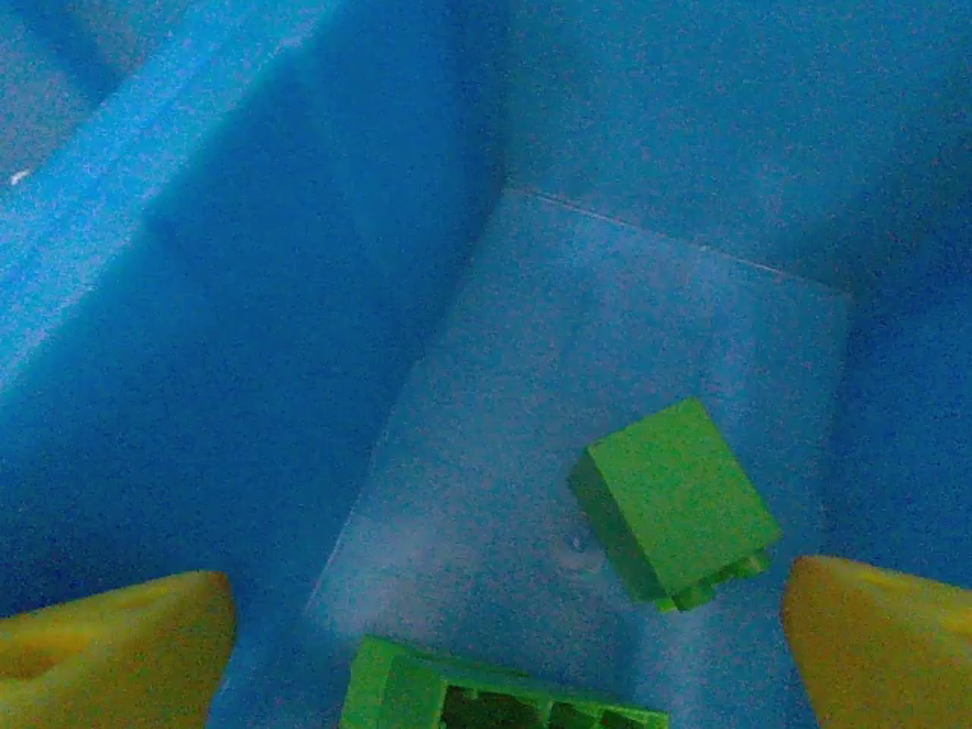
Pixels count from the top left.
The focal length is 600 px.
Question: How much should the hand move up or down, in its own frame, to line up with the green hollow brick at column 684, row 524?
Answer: down by 0.022m

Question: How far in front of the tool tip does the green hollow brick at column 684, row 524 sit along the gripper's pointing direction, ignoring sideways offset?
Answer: 0.041m

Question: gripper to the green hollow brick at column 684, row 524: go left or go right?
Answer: right

